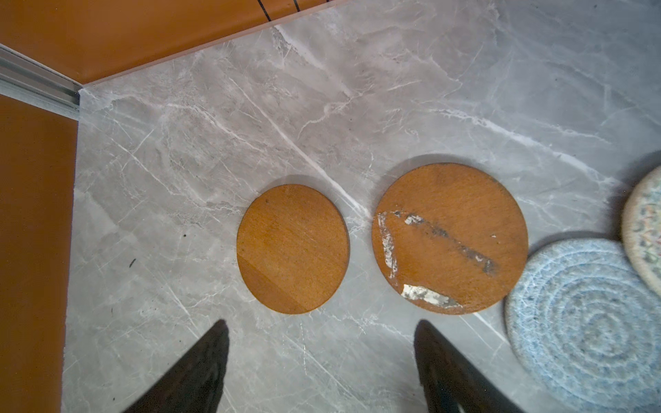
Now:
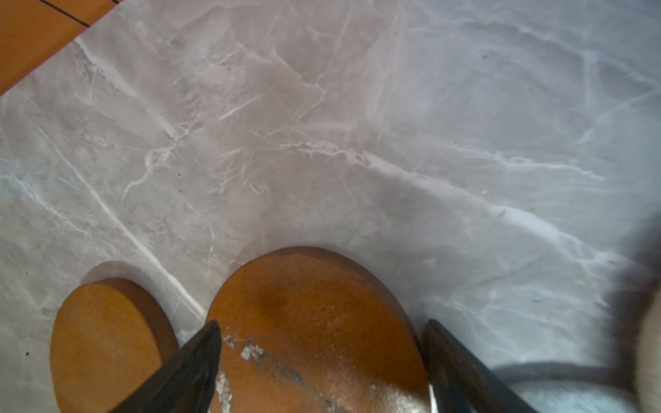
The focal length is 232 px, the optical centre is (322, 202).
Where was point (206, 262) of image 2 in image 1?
[364, 174]
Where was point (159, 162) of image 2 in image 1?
[335, 110]
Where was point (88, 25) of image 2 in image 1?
[270, 17]
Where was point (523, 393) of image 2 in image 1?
[565, 243]
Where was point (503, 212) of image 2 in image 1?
[559, 155]
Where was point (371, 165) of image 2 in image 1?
[487, 126]
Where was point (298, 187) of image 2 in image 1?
[438, 134]
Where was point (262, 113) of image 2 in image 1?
[418, 90]
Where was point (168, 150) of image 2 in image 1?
[344, 104]
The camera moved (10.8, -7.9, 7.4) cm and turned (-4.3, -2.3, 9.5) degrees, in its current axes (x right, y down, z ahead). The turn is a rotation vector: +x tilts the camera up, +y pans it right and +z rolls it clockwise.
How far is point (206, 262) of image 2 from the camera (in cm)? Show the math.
Match in image 1: (364, 174)
Lens distortion: small
Without the rotation = (364, 174) rotated by (4.3, 2.3, -9.5) degrees = (367, 148)
Shift in x = 367 - 206 = 161 px
Pixels from centre = 367 - 322 = 45 px
Depth = (focal length * move right - pixels from centre * move ahead) / shift = (232 * 10.8 - 45 * 7.4) / 161 = (2505.6 - 333) / 161 = 2172.6 / 161 = 13.5 cm
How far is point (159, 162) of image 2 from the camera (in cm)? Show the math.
Match in image 1: (335, 110)
Lens distortion: small
Without the rotation = (335, 110) rotated by (4.3, 2.3, -9.5) degrees = (328, 87)
Shift in x = 328 - 159 = 169 px
Pixels from centre = 328 - 322 = 6 px
Depth = (focal length * move right - pixels from centre * move ahead) / shift = (232 * 10.8 - 6 * 7.4) / 169 = (2505.6 - 44.4) / 169 = 2461.2 / 169 = 14.6 cm
